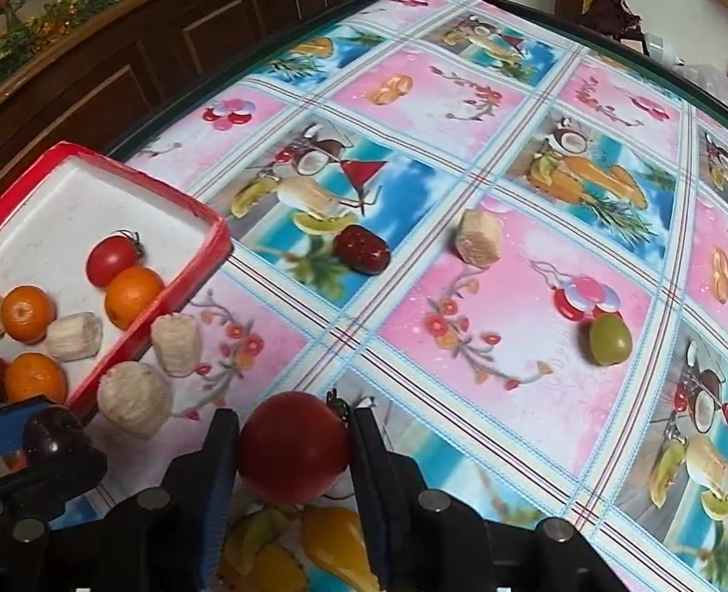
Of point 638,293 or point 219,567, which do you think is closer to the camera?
point 219,567

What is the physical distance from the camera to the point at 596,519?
0.150m

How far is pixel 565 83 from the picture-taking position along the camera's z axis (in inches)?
12.97

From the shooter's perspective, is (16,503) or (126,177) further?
(126,177)

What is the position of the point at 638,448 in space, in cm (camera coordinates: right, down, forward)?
(13.9, 7.1, 16.4)

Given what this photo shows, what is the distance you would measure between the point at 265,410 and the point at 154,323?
0.353 feet

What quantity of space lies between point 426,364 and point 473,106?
0.723 ft

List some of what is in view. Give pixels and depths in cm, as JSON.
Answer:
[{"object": "tray", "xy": [48, 207], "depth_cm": 25.6}, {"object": "red tomato", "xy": [293, 455], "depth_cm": 10.2}, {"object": "wooden cabinet", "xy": [157, 37], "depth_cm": 80.7}]

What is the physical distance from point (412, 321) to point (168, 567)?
0.164 m

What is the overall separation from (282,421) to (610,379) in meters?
0.168

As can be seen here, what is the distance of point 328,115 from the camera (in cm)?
29.4

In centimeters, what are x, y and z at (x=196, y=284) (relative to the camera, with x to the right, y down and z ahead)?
(-8.9, -0.7, 21.2)

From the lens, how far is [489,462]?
0.553 feet

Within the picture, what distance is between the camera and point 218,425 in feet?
0.334

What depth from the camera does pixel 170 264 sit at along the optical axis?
0.226 metres

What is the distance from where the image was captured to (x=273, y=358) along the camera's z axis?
0.199 m

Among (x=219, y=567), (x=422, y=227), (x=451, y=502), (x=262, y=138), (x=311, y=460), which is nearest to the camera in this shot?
(x=451, y=502)

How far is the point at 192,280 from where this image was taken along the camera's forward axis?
0.203 m
